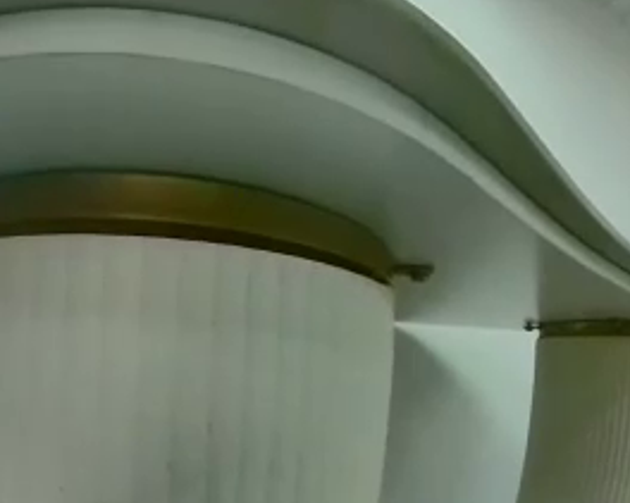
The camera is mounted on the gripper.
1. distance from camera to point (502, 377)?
33.1 inches
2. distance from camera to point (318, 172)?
6.0 inches
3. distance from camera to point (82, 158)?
4.6 inches
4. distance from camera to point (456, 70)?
4.5 inches
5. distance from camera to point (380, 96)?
4.7 inches
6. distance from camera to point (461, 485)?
29.1 inches
